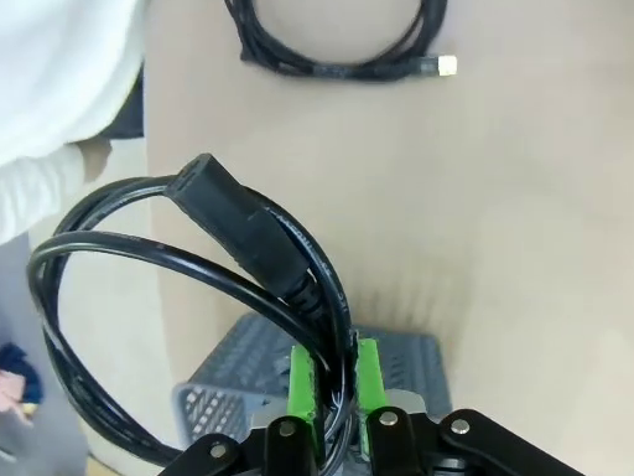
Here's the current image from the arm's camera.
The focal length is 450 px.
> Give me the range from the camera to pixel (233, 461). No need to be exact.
Pixel (233, 461) sits about 10 centimetres away.
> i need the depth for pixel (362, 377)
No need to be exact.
Estimated at 13 centimetres.
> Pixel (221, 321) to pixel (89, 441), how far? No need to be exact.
approx 227 centimetres
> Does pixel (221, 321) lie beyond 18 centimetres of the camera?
yes
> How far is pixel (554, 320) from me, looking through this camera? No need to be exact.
I'd estimate 37 centimetres.
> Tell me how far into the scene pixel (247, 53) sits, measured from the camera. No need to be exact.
That's 33 centimetres.
